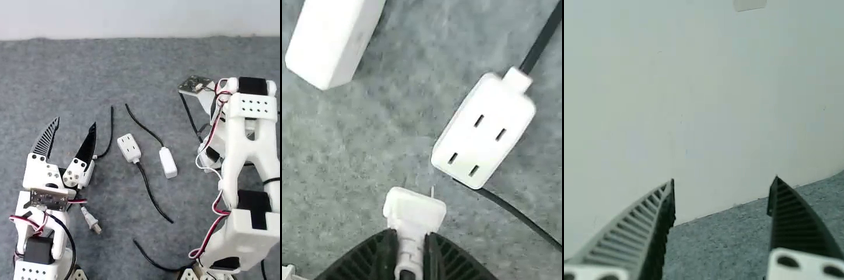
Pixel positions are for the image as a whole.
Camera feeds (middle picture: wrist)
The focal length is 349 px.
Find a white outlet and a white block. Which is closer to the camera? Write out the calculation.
White outlet: pixel (483, 132), depth ≈ 16.8 cm
White block: pixel (335, 35), depth ≈ 14.5 cm
Comparison: 14.5 < 16.8
Closer: white block
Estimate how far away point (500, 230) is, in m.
0.21
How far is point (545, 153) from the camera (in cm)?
19.2
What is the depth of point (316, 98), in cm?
18.7
